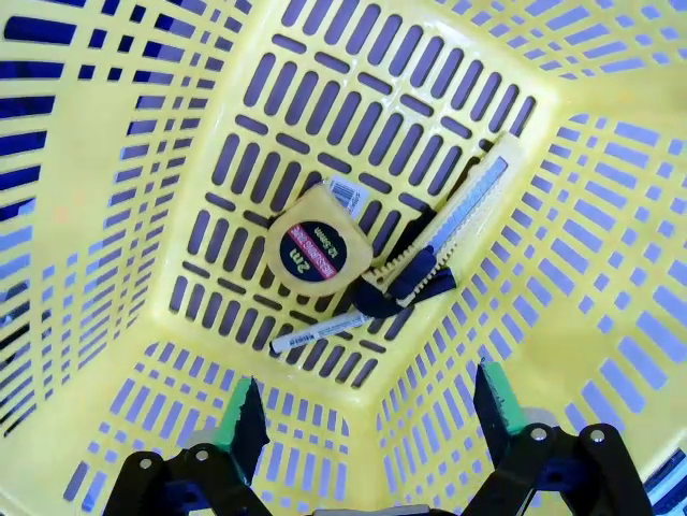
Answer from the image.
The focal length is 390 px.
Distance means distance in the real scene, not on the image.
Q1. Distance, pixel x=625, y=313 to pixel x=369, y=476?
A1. 20.1 cm.

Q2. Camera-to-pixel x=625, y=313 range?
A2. 12.7 cm.

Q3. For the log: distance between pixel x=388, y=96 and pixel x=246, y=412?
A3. 18.2 cm.

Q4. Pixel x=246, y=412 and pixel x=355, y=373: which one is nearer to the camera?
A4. Pixel x=246, y=412.

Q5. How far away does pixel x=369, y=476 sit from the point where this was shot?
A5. 24.5 cm.

